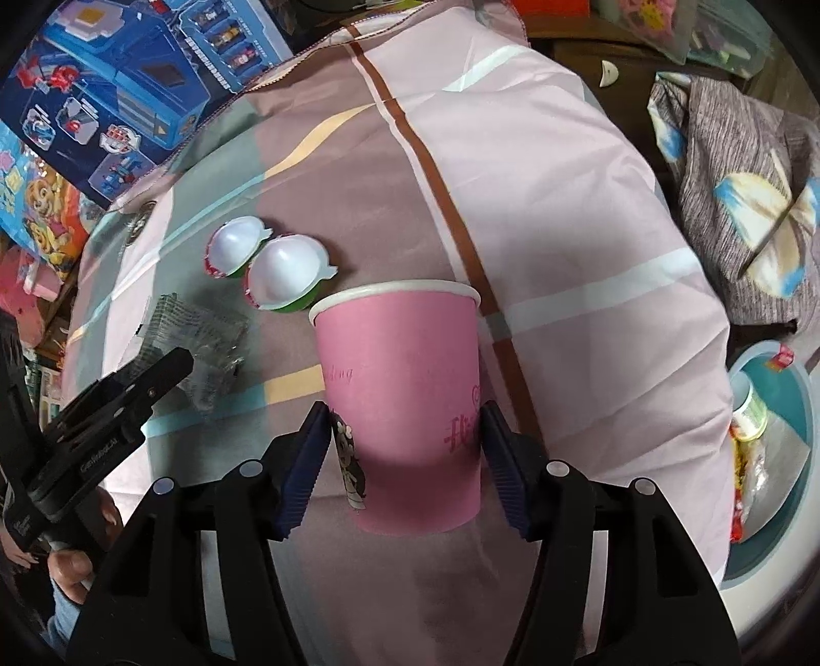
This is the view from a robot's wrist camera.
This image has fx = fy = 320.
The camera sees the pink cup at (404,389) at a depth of 9 centimeters.
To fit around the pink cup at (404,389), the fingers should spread 5 centimeters.
